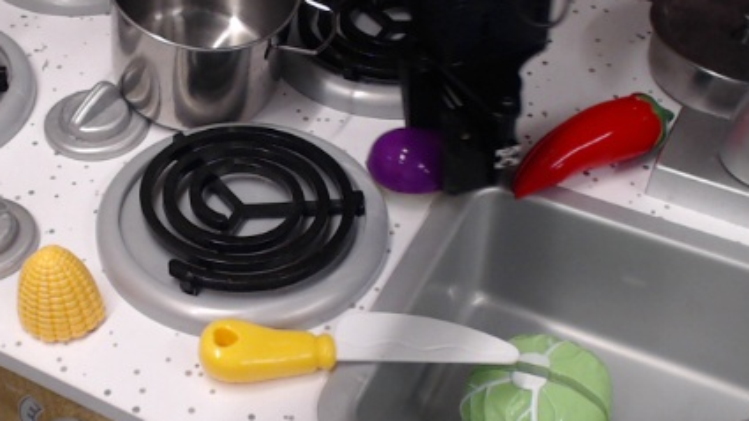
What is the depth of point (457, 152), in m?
0.46
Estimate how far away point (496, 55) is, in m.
0.46
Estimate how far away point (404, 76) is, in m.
0.50
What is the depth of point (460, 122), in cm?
45.0
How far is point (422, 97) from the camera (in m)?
0.51
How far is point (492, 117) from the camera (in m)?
0.45
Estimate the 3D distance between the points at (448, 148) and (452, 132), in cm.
1.1
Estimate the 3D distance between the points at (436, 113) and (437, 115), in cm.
0.2
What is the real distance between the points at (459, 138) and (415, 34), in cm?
6.6
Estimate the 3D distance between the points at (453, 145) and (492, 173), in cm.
3.7
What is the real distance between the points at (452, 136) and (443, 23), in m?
0.05
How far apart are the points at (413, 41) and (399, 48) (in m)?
0.007
